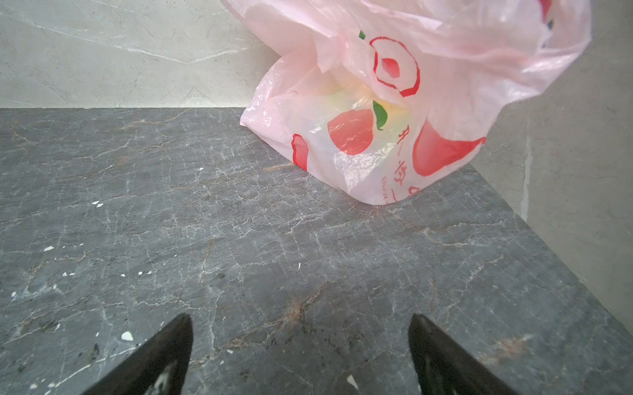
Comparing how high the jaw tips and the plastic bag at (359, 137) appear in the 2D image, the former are lower.
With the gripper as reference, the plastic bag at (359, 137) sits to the right.
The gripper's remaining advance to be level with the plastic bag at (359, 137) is 0.169 m.
